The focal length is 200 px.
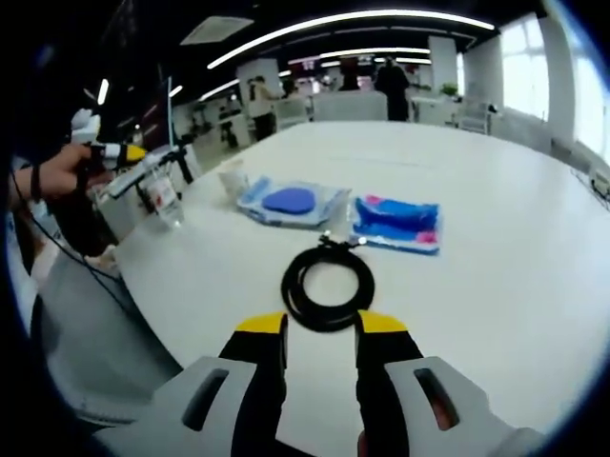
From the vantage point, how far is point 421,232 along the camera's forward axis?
0.260 meters

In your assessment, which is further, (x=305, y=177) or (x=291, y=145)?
(x=291, y=145)

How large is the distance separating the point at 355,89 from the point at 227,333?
9.270 feet

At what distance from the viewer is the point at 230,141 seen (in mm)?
4030

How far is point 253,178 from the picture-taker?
1.713 feet

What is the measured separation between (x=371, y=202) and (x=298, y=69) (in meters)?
3.793

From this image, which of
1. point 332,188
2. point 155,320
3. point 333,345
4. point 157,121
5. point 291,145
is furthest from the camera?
point 291,145

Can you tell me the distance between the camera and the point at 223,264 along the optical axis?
0.911ft

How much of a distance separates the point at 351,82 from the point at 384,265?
2.768m

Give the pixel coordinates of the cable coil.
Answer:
(328,288)

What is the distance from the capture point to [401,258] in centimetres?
23.8

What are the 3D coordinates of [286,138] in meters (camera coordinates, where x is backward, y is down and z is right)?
(-0.851, -0.383, -0.129)

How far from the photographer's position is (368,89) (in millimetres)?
2688

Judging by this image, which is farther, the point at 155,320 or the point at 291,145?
the point at 291,145

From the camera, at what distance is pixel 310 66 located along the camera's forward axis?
112.34 inches

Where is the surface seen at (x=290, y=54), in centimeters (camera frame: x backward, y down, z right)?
(-325.0, -369.1, -54.4)

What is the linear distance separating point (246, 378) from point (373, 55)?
376.8 centimetres

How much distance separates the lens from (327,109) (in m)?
1.095
